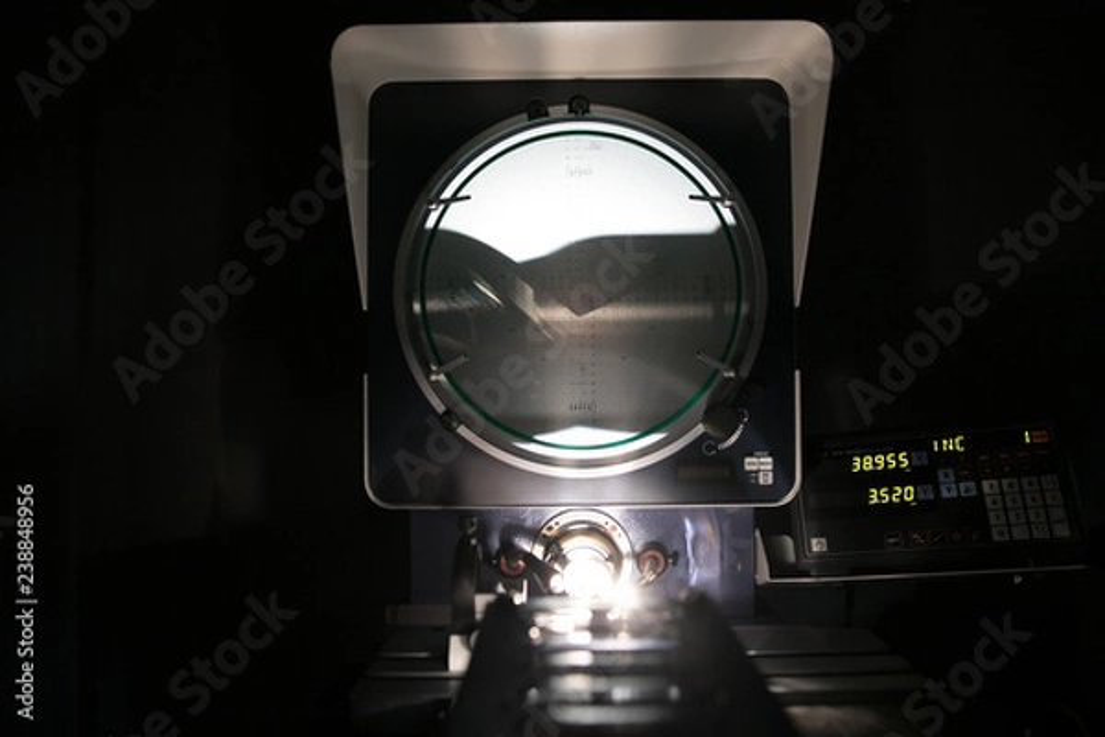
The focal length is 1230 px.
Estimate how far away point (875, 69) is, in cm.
128.2
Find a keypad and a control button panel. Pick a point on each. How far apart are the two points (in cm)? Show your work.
Keypad: at (1024, 507), depth ≈ 114.8 cm
Control button panel: at (942, 496), depth ≈ 115.4 cm
Gap across the image ≈ 7.6 cm
Depth gap = 115.4 - 114.8 = 0.6 cm
Total distance = √(gap across the image² + depth gap²) = √(7.6² + 0.6²) = 7.6 cm
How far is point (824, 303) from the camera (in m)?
1.301
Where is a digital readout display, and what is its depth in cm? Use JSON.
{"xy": [912, 468], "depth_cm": 116.1}
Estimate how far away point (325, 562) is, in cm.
117.4
